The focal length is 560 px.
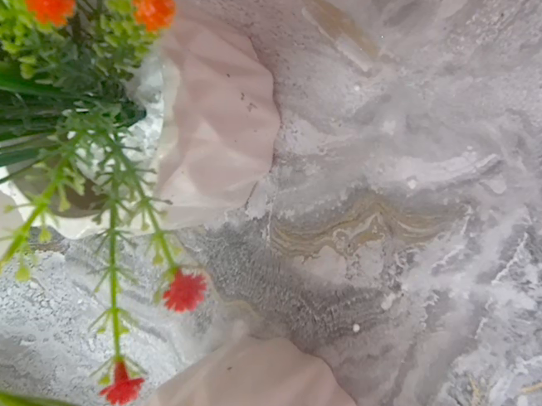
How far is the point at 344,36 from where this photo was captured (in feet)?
0.776

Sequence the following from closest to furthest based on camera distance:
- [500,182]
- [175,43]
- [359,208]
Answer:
[175,43] < [500,182] < [359,208]

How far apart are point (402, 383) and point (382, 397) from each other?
1.1 centimetres

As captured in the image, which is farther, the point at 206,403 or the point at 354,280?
the point at 354,280

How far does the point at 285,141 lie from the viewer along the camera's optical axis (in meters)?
0.250

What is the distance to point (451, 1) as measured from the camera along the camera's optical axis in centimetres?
21.8

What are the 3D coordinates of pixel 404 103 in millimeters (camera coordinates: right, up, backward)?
(57, 39, -228)

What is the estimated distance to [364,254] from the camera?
0.784 feet

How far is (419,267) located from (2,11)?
6.84 inches

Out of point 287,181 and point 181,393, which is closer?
point 181,393

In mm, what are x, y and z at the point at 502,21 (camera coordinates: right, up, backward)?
(93, 68, -211)

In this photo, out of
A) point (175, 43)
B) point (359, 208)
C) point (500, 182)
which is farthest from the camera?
point (359, 208)

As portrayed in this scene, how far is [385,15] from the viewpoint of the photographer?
0.229 m

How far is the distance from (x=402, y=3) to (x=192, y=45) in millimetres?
92

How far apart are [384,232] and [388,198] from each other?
0.045ft

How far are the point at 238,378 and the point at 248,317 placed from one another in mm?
52

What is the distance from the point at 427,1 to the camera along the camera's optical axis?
0.728ft

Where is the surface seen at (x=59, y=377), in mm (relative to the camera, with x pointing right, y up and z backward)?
(-107, -83, -307)

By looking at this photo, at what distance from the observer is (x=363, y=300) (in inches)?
9.48

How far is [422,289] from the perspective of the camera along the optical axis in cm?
23.0

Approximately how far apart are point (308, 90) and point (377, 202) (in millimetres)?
55

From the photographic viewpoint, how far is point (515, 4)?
0.209 metres

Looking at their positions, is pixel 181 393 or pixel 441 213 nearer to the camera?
pixel 181 393
